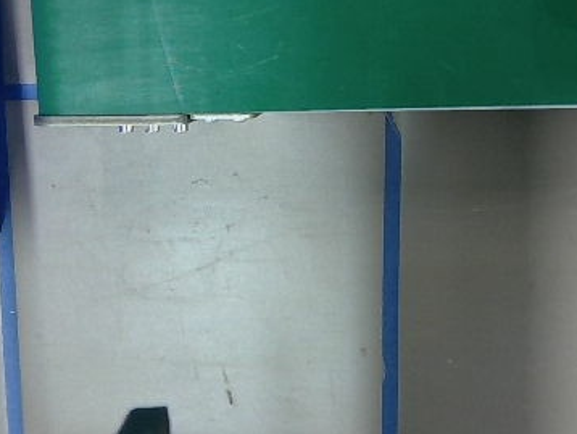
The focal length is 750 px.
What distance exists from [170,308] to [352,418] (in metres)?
0.14

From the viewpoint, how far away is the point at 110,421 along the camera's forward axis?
505mm

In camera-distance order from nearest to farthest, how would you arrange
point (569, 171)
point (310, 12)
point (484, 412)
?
1. point (310, 12)
2. point (569, 171)
3. point (484, 412)

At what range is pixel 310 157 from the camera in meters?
0.46

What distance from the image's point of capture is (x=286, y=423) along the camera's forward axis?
1.626 ft

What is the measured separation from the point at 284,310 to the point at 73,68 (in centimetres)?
19.6

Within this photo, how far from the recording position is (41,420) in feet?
1.67

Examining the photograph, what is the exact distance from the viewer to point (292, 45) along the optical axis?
1.226 feet

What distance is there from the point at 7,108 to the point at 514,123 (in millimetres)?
308

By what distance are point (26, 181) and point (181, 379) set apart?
158mm

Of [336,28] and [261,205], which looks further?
[261,205]

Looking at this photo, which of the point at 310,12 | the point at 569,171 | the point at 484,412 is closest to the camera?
the point at 310,12

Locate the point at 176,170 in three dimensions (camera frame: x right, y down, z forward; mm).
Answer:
(-68, -29, 465)

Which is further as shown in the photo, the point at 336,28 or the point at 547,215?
the point at 547,215

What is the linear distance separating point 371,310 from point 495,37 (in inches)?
7.55

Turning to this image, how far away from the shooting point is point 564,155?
1.450 ft

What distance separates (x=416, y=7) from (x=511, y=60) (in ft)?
0.18

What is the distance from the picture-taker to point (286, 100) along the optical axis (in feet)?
1.24

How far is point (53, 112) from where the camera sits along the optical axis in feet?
1.28

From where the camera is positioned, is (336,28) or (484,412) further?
(484,412)

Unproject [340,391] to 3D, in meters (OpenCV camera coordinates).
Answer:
(0.034, 0.111, 0.488)

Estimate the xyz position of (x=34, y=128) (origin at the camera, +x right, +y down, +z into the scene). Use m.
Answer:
(-0.154, -0.055, 0.466)

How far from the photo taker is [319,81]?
14.78 inches
